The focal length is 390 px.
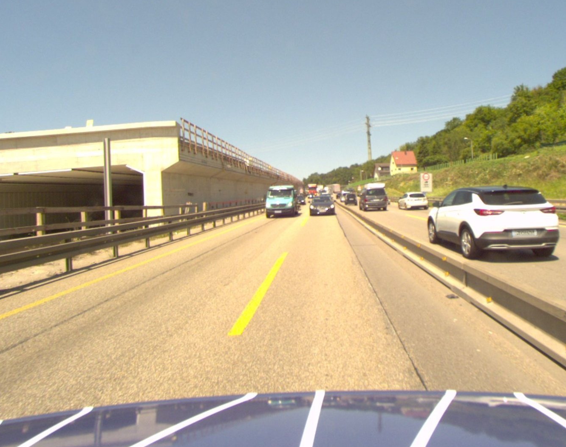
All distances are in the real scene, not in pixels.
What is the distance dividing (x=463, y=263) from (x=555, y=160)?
46276 millimetres

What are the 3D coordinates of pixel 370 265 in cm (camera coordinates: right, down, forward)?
(202, 95, 873)

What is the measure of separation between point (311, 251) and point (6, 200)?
33.6 meters

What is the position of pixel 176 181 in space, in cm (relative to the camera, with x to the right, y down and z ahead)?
(-690, -286, 2643)

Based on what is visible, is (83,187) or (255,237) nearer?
(255,237)

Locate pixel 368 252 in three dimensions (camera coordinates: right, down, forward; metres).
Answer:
(2.40, 0.79, 10.57)

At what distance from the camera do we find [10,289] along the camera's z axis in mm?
8175

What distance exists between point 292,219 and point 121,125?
1188 centimetres

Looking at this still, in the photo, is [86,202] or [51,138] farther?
[86,202]

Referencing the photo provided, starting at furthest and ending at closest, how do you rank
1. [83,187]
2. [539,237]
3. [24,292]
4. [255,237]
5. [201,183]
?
[83,187]
[201,183]
[255,237]
[24,292]
[539,237]

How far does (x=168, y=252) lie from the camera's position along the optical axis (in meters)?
12.7

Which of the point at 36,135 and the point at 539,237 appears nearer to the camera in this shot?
the point at 539,237

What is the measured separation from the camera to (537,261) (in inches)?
235

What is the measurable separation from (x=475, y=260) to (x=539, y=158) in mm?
47126

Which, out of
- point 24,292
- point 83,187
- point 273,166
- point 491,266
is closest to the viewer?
point 491,266

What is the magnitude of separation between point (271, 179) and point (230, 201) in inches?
955

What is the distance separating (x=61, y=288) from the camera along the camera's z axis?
8.20 m

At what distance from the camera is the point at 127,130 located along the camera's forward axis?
2415cm

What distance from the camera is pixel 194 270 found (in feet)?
30.8

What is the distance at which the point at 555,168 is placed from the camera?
41606 millimetres

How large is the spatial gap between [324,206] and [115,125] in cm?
1439

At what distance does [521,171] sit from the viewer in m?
46.7

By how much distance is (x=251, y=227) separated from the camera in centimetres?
2052
